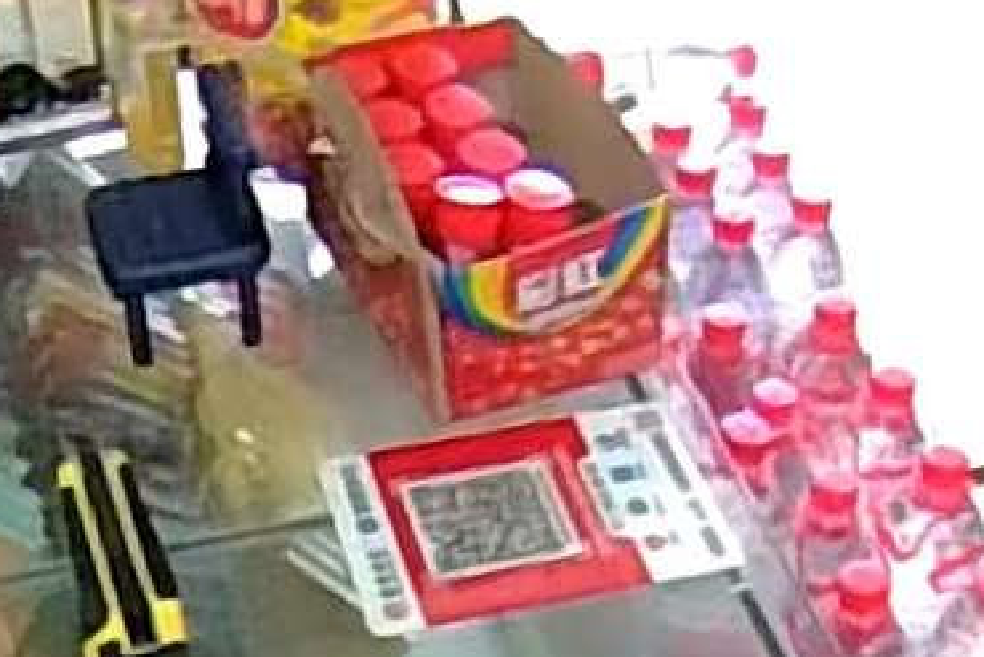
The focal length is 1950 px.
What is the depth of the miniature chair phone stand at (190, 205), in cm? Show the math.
Edges: (202, 65), (252, 348)
Real span ≈ 13.0 cm
Apparent span = √((252 − 202)² + (348 − 65)²) = 287 px
Depth = focal length × real span / apparent span = 1950 × 13.0 / 287 = 88.3 cm
